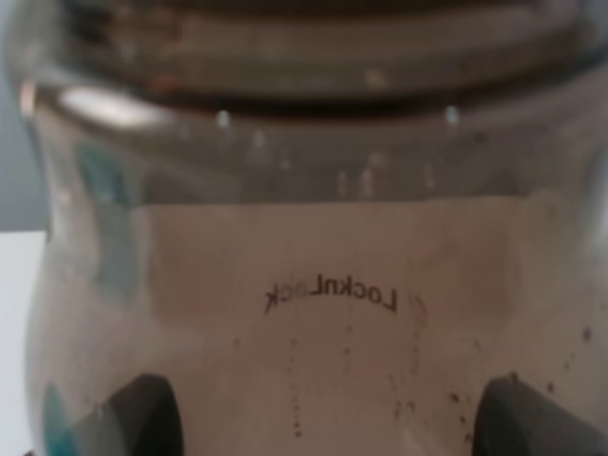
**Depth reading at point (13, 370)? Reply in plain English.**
Estimated at 26.5 cm.

